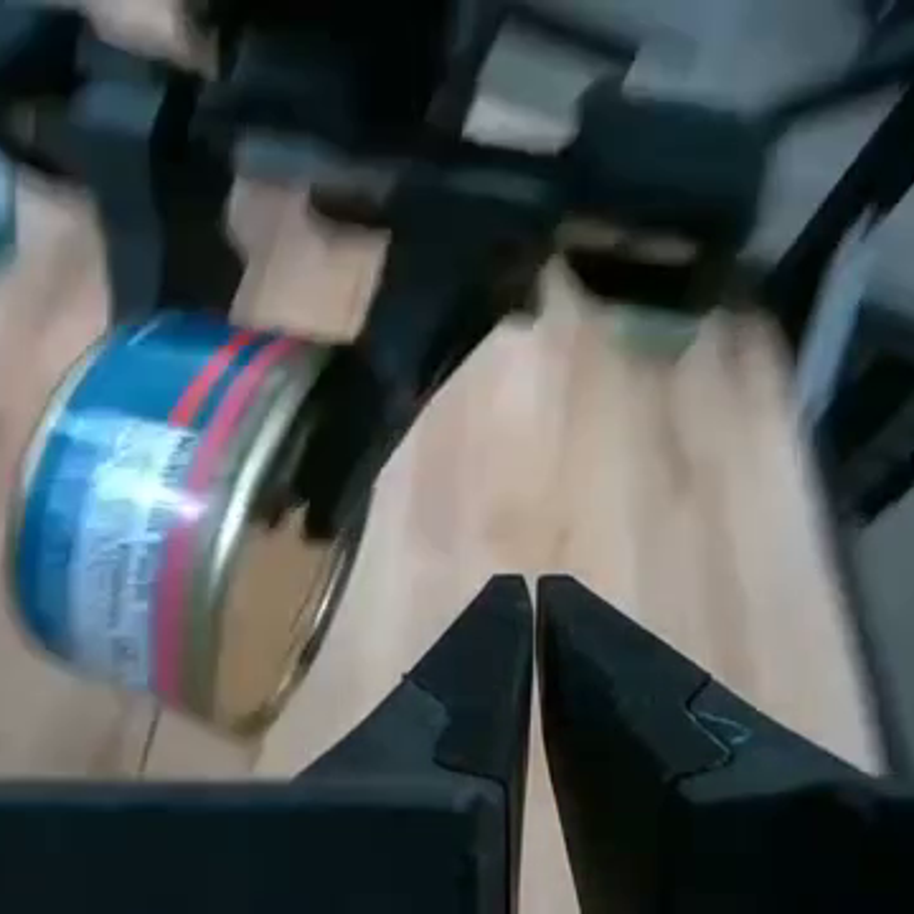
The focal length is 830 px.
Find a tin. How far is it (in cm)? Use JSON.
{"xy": [178, 592], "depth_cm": 14.1}
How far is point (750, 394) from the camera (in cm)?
59.8
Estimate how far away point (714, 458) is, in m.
0.544
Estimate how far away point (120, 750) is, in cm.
32.4
